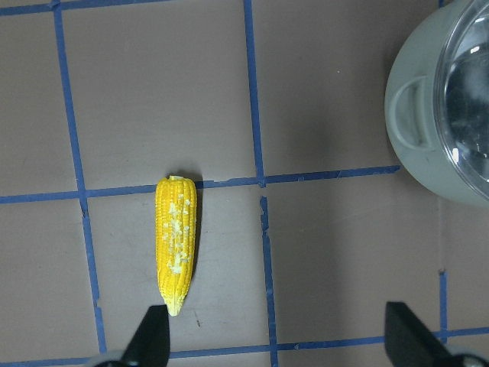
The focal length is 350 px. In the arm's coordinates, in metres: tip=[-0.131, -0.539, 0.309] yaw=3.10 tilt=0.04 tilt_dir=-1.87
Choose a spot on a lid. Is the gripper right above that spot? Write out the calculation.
Lid: pixel (462, 72)
Where the gripper would land: (255, 209)
Gap right in the picture ≈ 0.243 m
Gap up in the picture ≈ 0.162 m
Picture right, in the arm's axes = (cos(yaw), sin(yaw)) = (cos(3.10), sin(3.10)) = (-0.999, 0.042)
Picture up, in the arm's axes = (-sin(yaw), cos(yaw)) = (-0.042, -0.999)
Move = gap right · picture right + gap up · picture up = 0.243 · (-0.999, 0.042) + 0.162 · (-0.042, -0.999) = (-0.250, -0.152) m
Goal = tip + move = (-0.131, -0.539) + (-0.250, -0.152) = (-0.381, -0.691) m
Length of the move = √((-0.250)² + (-0.152)²) = 0.293 m
Lined up (within 0.02 m)? 0.293 ≥ 0.02, so no
